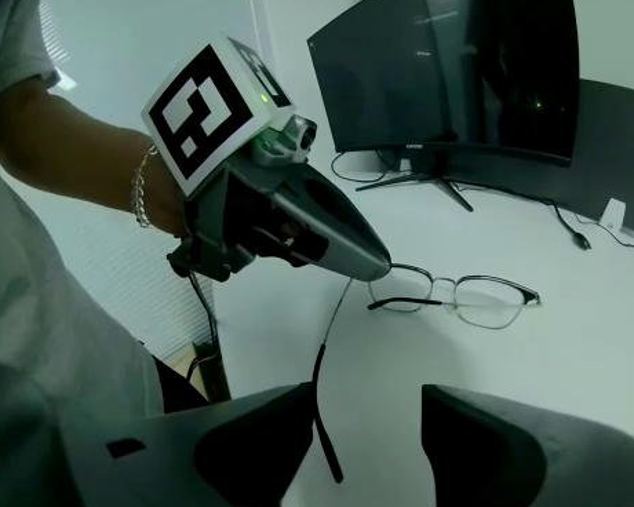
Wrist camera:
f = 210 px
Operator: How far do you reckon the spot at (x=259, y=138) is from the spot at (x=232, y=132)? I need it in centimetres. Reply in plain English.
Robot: Taking depth into account, the spot at (x=259, y=138) and the spot at (x=232, y=132) are 2.4 centimetres apart.
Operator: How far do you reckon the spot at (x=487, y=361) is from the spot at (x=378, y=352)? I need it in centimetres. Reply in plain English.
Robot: Taking depth into account, the spot at (x=487, y=361) and the spot at (x=378, y=352) are 8.9 centimetres apart.
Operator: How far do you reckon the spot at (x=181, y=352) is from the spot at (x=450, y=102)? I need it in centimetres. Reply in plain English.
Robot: Taking depth into account, the spot at (x=181, y=352) and the spot at (x=450, y=102) are 130.1 centimetres apart.
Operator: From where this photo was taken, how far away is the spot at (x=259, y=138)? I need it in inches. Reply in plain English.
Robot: The camera is separated from the spot at (x=259, y=138) by 4.8 inches.
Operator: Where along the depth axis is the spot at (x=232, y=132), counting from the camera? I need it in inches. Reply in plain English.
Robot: The z-distance from the camera to the spot at (x=232, y=132) is 4.0 inches.
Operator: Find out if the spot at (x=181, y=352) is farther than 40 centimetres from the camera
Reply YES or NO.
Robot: YES
